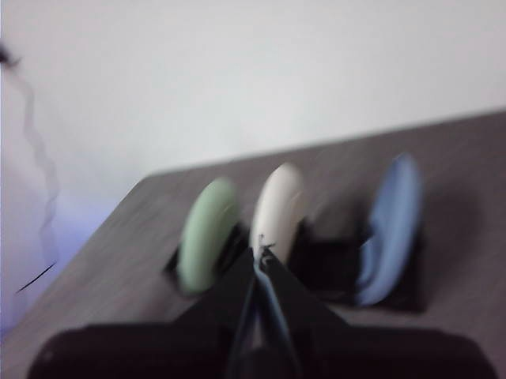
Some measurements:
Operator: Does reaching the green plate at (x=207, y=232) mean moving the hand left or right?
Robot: Left.
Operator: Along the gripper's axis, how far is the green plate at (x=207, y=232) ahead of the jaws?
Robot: 0.361 m.
